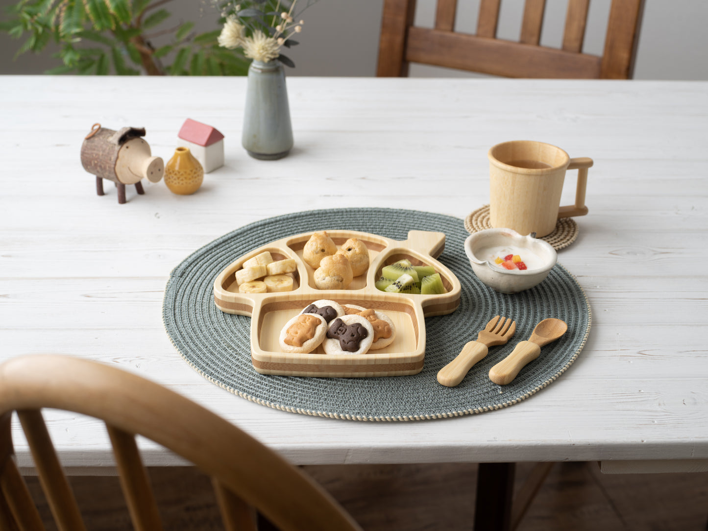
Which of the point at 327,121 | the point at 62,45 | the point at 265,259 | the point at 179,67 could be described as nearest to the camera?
the point at 265,259

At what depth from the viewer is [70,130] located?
51.6 inches

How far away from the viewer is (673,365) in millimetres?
738

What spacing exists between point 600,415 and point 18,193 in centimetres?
97

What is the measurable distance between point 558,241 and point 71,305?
2.31ft

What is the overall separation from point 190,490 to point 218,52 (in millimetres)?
1576

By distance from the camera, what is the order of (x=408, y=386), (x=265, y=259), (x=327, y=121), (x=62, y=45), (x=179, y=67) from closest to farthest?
(x=408, y=386) < (x=265, y=259) < (x=327, y=121) < (x=179, y=67) < (x=62, y=45)

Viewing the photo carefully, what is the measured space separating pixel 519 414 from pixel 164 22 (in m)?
3.23

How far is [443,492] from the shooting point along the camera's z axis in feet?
5.29

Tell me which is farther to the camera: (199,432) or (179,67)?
(179,67)

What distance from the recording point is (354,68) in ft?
11.8

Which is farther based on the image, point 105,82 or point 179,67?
point 179,67

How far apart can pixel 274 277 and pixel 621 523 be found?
120 cm

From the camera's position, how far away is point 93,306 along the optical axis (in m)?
0.81

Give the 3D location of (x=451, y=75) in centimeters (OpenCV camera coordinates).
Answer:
(60, -118, 393)

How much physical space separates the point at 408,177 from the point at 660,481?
1110 millimetres

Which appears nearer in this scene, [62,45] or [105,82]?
[105,82]

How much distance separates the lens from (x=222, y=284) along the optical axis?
2.74 feet

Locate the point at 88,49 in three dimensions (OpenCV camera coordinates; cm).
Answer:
(-96, -78, 229)

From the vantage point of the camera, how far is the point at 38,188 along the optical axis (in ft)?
3.61

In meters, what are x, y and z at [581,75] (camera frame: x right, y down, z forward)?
(0.63, -0.53, 1.75)

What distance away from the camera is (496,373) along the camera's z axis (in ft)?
2.29

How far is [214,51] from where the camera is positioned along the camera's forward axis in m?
2.37
